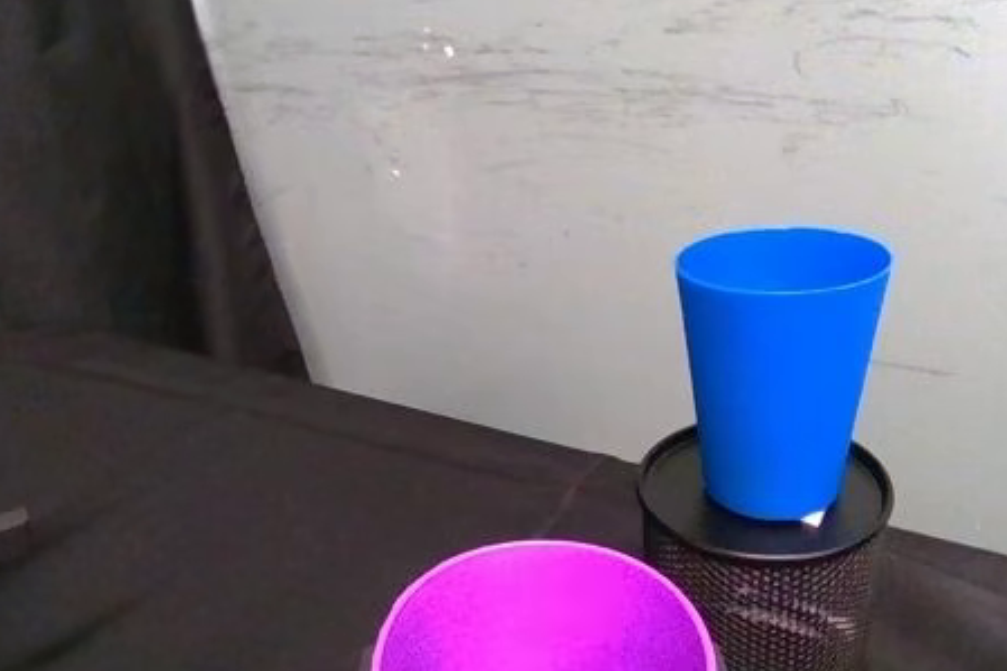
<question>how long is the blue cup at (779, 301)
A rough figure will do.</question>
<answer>10 cm</answer>
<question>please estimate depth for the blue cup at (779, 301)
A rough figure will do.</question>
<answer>24 cm</answer>
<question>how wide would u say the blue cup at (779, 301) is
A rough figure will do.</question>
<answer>5 cm</answer>
